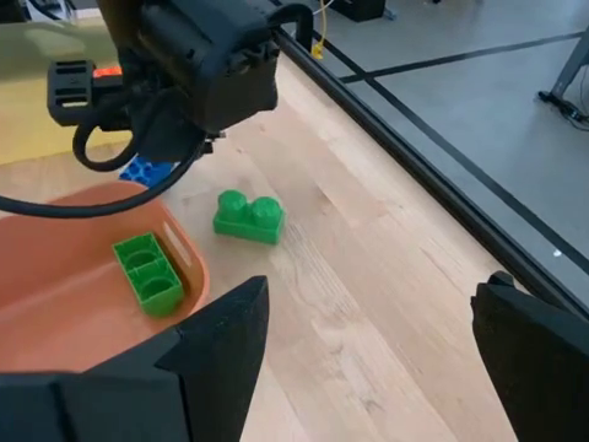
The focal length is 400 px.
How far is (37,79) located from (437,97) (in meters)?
2.115

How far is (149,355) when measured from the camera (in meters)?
0.065

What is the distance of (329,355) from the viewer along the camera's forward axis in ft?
1.038

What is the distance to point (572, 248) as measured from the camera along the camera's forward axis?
4.989 feet

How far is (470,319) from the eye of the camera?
0.343 meters

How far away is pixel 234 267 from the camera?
368mm

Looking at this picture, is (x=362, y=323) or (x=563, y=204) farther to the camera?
(x=563, y=204)

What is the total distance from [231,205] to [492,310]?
31.1 cm

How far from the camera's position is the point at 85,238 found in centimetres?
31.9

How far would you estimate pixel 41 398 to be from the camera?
0.122 feet

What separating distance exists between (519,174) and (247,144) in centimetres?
174.8

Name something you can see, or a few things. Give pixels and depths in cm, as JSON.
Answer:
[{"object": "small green block", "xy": [247, 217], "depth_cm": 38.5}]

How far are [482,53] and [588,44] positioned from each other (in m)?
0.689

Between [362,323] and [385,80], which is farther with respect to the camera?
[385,80]

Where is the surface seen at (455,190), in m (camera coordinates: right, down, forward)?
(0.180, -0.034, 0.430)

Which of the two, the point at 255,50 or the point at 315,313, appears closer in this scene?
the point at 255,50

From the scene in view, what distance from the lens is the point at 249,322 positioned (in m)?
0.088

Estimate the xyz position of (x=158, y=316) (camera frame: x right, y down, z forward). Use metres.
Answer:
(-0.105, 0.074, 0.318)
